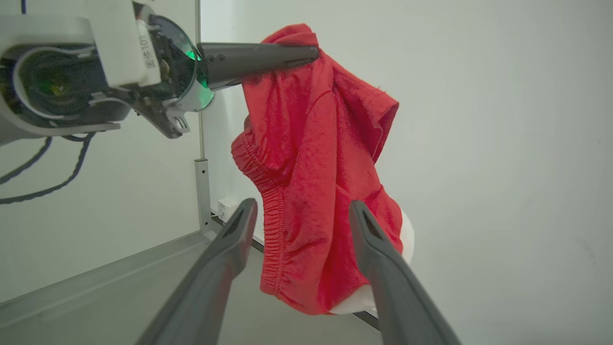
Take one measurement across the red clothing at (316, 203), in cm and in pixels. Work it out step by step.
Real span ≈ 18.2 cm
Opposite edges: (313, 63), (320, 313)
Span in the image = √((320 - 313)² + (313 - 63)²) = 250 px
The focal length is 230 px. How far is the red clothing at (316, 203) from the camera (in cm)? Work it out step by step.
Depth = focal length · real span / span in the image = 230 · 18.2 / 250 = 16.7 cm
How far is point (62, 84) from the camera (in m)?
0.12
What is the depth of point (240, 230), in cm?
8.7
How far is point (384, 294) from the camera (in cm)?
6.8
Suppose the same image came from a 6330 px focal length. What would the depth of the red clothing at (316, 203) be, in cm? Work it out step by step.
Depth = focal length · real span / span in the image = 6330 · 18.2 / 250 = 460.8 cm
